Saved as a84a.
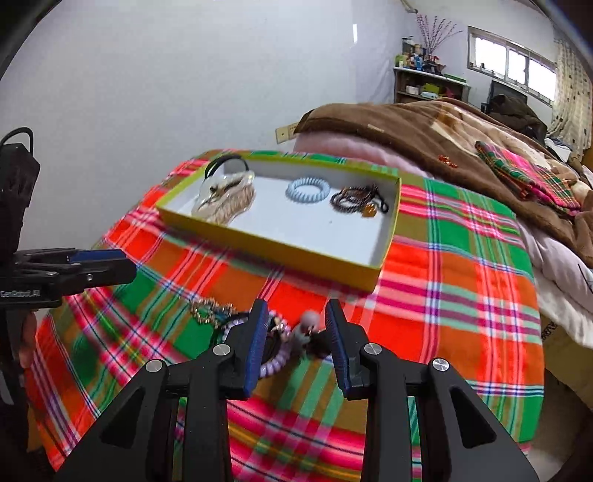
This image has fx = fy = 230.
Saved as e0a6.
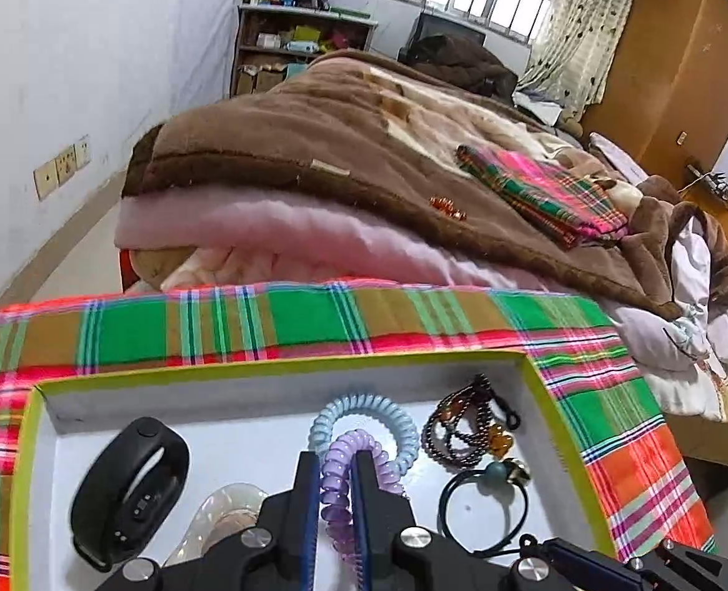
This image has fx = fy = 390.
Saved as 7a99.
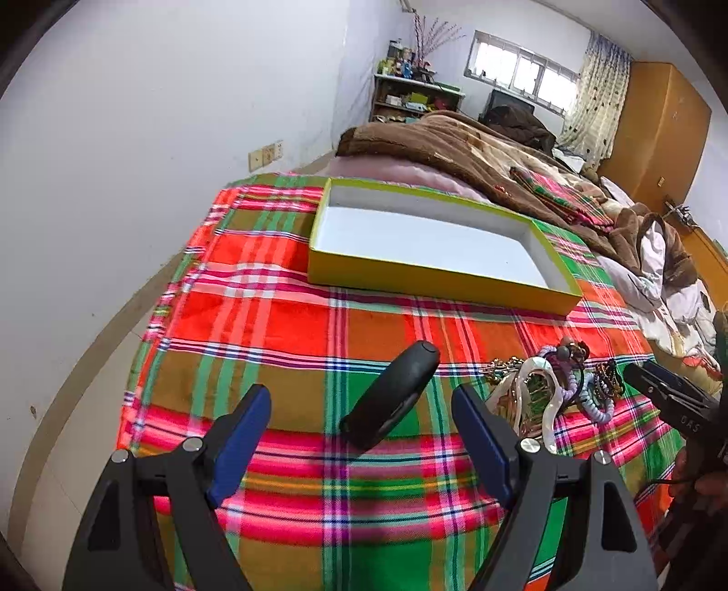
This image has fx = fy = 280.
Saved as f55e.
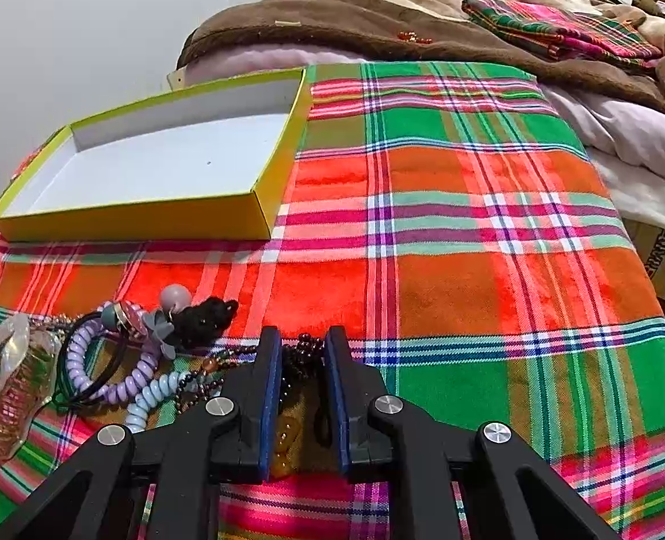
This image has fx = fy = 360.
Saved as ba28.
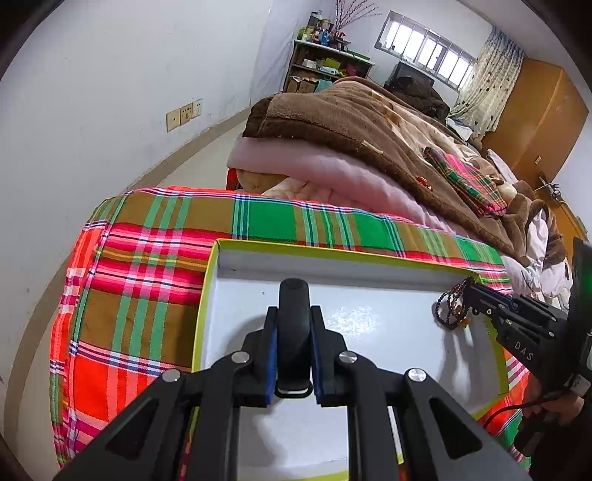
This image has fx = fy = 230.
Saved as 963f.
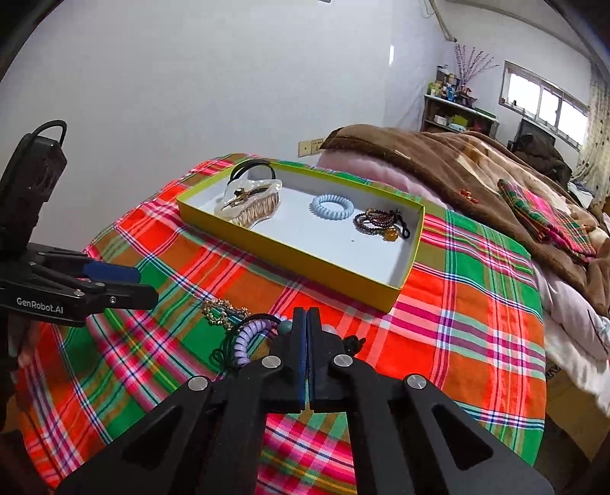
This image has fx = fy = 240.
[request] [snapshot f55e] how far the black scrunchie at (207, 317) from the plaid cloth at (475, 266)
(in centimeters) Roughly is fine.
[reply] about 12 cm
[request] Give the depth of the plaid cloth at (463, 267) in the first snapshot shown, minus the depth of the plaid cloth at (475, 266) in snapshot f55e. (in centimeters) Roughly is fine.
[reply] 3 cm
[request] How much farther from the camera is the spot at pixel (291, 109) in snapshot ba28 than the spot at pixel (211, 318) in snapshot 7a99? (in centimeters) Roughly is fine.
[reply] 15 cm
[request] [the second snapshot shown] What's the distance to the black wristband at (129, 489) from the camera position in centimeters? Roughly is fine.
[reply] about 10 cm
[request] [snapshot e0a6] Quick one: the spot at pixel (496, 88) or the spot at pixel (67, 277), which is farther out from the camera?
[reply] the spot at pixel (496, 88)
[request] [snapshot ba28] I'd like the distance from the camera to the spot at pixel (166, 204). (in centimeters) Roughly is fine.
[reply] about 19 cm
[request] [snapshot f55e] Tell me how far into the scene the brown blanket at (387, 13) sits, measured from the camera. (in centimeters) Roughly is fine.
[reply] about 48 cm
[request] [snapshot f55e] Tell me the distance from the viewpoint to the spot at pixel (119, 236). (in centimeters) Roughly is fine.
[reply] about 19 cm
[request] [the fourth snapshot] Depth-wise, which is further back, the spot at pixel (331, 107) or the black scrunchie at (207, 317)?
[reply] the spot at pixel (331, 107)
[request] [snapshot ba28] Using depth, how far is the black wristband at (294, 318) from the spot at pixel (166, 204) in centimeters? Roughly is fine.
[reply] about 17 cm
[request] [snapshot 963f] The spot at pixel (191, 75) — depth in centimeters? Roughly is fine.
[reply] about 63 cm
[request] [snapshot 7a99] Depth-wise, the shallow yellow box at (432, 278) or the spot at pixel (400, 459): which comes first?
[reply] the spot at pixel (400, 459)
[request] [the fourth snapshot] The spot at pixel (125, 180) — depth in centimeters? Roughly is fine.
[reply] about 24 cm
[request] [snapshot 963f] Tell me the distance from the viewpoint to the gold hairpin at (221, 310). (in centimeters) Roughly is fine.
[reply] about 19 cm
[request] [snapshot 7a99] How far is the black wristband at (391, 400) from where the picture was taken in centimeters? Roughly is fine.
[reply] about 12 cm
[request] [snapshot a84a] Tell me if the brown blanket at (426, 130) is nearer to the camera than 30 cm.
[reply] no
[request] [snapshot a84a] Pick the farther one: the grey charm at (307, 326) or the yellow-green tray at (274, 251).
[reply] the yellow-green tray
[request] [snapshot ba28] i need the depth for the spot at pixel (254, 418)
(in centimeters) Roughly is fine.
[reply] about 11 cm
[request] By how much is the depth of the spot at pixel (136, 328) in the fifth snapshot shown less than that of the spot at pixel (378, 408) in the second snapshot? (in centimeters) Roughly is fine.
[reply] 8 cm
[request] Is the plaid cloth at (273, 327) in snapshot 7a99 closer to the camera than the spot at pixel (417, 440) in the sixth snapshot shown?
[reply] no
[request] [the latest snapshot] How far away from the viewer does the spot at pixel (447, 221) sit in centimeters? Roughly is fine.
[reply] about 29 cm
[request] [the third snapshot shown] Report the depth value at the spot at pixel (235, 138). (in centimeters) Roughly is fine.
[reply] about 84 cm
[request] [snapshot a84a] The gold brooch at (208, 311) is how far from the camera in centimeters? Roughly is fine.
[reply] about 18 cm
